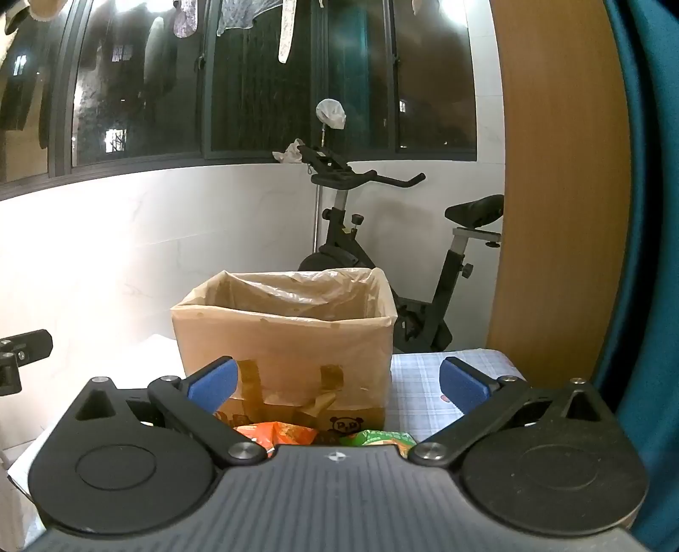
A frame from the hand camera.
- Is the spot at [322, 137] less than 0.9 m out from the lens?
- No
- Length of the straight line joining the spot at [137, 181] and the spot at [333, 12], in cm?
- Close to 188.8 cm.
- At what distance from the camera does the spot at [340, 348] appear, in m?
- 0.417 m or so.
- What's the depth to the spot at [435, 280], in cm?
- It's about 153.7 cm away.
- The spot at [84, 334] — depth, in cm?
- About 102.4 cm from the camera.
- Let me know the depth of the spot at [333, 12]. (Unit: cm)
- It's roughly 173.1 cm from the lens.
